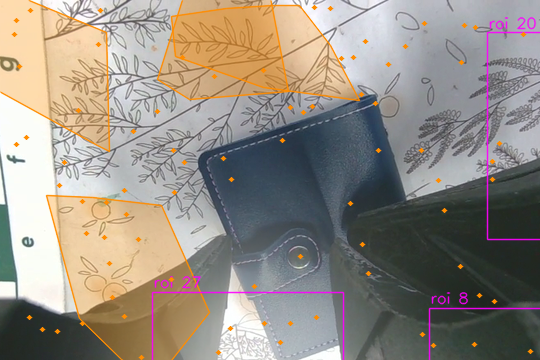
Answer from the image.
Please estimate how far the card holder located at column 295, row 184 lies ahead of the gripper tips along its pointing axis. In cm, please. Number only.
1.6
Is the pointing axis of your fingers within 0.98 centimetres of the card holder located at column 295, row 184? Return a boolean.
false
